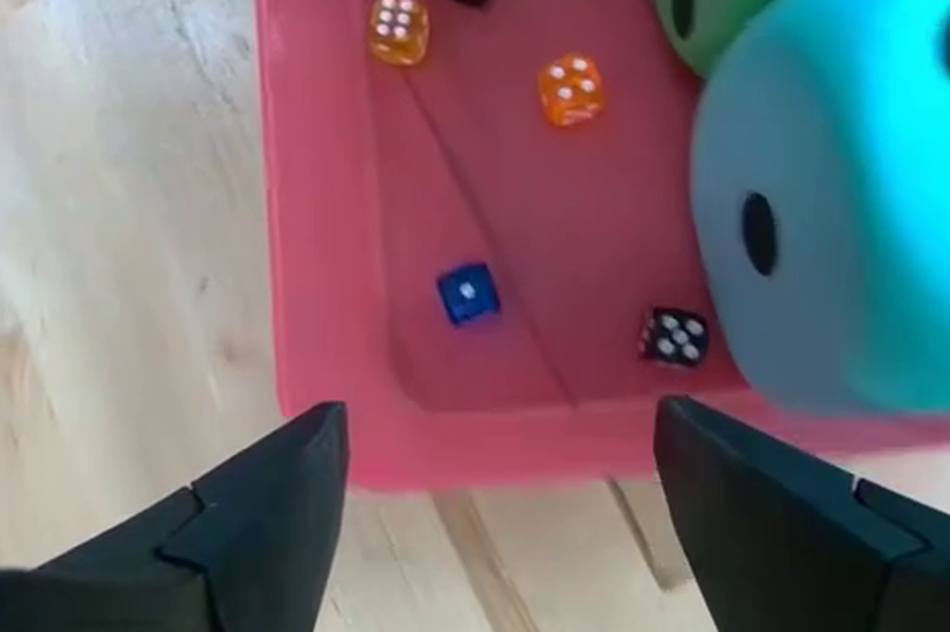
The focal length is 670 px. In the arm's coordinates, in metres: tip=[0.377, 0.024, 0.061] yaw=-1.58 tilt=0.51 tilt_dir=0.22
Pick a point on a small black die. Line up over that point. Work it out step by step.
Small black die: pixel (676, 336)
Going straight down, the gripper lands at: (526, 431)
Gap right in the picture ≈ 0.039 m
Gap up in the picture ≈ 0.024 m
Picture right, in the arm's axes = (cos(yaw), sin(yaw)) = (cos(-1.58), sin(-1.58)) = (-0.009, -1.000)
Picture up, in the arm's axes = (-sin(yaw), cos(yaw)) = (1.000, -0.009)
Move = gap right × picture right + gap up × picture up = 0.039 × (-0.009, -1.000) + 0.024 × (1.000, -0.009) = (0.024, -0.039) m
Goal = tip + move = (0.377, 0.024) + (0.024, -0.039) = (0.401, -0.015) m
Length of the move = √(0.024² + (-0.039)²) = 0.046 m
Lined up before moving (within 0.02 m)? 0.046 ≥ 0.02, so no
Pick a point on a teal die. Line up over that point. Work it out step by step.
Teal die: pixel (902, 133)
Going straight down, the gripper lands at: (526, 431)
Gap right in the picture ≈ 0.060 m
Gap up in the picture ≈ 0.047 m
Picture right, in the arm's axes = (cos(yaw), sin(yaw)) = (cos(-1.58), sin(-1.58)) = (-0.009, -1.000)
Picture up, in the arm's axes = (-sin(yaw), cos(yaw)) = (1.000, -0.009)
Move = gap right × picture right + gap up × picture up = 0.060 × (-0.009, -1.000) + 0.047 × (1.000, -0.009) = (0.046, -0.060) m
Goal = tip + move = (0.377, 0.024) + (0.046, -0.060) = (0.423, -0.036) m
Length of the move = √(0.046² + (-0.060)²) = 0.076 m
Lined up before moving (within 0.02 m)? 0.076 ≥ 0.02, so no
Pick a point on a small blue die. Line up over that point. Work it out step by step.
Small blue die: pixel (468, 293)
Going straight down, the gripper lands at: (526, 431)
Gap right in the picture ≈ -0.015 m
Gap up in the picture ≈ 0.036 m
Picture right, in the arm's axes = (cos(yaw), sin(yaw)) = (cos(-1.58), sin(-1.58)) = (-0.009, -1.000)
Picture up, in the arm's axes = (-sin(yaw), cos(yaw)) = (1.000, -0.009)
Move = gap right × picture right + gap up × picture up = -0.015 × (-0.009, -1.000) + 0.036 × (1.000, -0.009) = (0.036, 0.015) m
Goal = tip + move = (0.377, 0.024) + (0.036, 0.015) = (0.413, 0.039) m
Length of the move = √(0.036² + 0.015²) = 0.039 m
Lined up before moving (within 0.02 m)? 0.039 ≥ 0.02, so no
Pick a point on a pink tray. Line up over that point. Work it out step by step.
Pink tray: pixel (428, 177)
Going straight down, the gripper lands at: (526, 431)
Gap right in the picture ≈ -0.027 m
Gap up in the picture ≈ 0.070 m
Picture right, in the arm's axes = (cos(yaw), sin(yaw)) = (cos(-1.58), sin(-1.58)) = (-0.009, -1.000)
Picture up, in the arm's axes = (-sin(yaw), cos(yaw)) = (1.000, -0.009)
Move = gap right × picture right + gap up × picture up = -0.027 × (-0.009, -1.000) + 0.070 × (1.000, -0.009) = (0.070, 0.026) m
Goal = tip + move = (0.377, 0.024) + (0.070, 0.026) = (0.447, 0.050) m
Length of the move = √(0.070² + 0.026²) = 0.075 m
Lined up before moving (within 0.02 m)? 0.075 ≥ 0.02, so no
